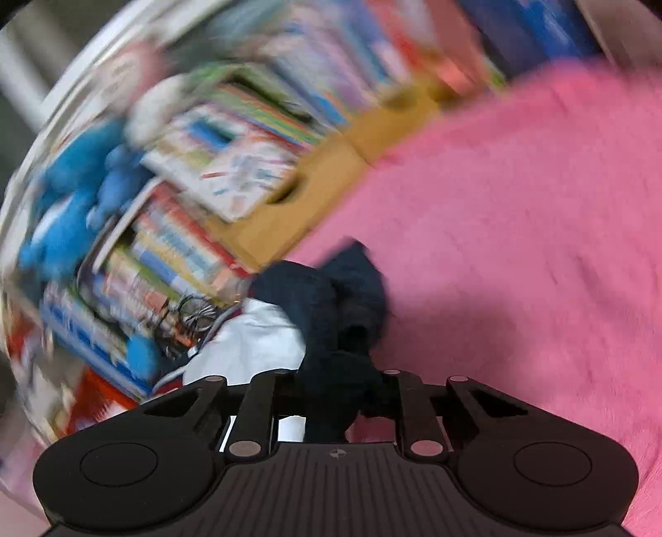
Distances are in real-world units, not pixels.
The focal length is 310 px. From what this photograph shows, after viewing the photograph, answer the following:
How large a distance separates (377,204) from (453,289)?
0.647 feet

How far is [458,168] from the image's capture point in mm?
283

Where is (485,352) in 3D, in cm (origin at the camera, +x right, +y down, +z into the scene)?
(7.6, 3.4, 14.4)

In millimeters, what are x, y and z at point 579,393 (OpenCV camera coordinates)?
(102, 45, 94)

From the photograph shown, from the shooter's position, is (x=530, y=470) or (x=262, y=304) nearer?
(x=530, y=470)

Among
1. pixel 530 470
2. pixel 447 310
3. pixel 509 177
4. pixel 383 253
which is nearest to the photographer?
pixel 530 470

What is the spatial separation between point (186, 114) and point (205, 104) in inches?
1.39

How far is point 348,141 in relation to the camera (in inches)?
16.98

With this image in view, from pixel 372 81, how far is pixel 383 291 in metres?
0.401

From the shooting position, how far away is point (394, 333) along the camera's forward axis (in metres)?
0.201

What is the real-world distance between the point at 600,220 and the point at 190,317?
0.527 meters

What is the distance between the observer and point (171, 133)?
1.356ft

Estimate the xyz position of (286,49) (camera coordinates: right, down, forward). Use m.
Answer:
(-0.077, -0.364, 0.371)

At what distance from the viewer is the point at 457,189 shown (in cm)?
26.1

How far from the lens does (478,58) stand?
0.301m

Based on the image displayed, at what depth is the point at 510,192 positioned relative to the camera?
0.677 ft

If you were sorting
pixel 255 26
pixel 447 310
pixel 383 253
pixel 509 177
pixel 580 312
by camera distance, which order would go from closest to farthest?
pixel 580 312
pixel 447 310
pixel 509 177
pixel 383 253
pixel 255 26

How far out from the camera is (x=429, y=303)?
0.648 ft

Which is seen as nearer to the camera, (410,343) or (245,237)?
(410,343)

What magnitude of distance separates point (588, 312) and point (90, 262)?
2.026 feet

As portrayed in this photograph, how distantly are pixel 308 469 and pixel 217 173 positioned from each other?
0.436m

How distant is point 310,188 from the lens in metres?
0.442

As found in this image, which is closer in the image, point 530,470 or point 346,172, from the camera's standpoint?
point 530,470
